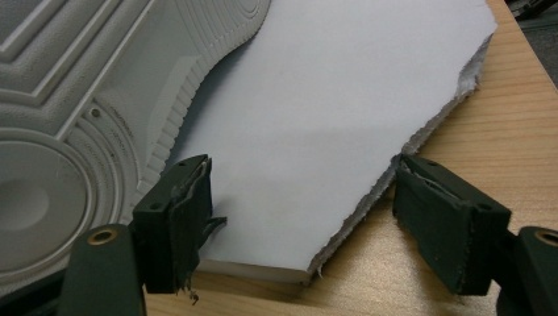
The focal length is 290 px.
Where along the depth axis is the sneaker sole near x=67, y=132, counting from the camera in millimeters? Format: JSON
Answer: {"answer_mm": 84}
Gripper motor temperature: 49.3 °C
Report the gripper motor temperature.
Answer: 49.3 °C
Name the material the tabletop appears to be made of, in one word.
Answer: Wood
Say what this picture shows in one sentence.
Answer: A dark two-fingered gripper is positioned over a white board with a rough broken edge, next to a grey textured object that looks like a shoe sole.
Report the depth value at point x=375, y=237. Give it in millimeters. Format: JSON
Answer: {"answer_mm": 104}
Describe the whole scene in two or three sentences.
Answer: A flat white piece of board with a ragged edge lies on a light brown surface with visible grain. On the left is a grey object with ridges, grooves and a circular pattern, resembling the bottom of a shoe. Two dark gripper fingers reach in from the lower left and lower right.
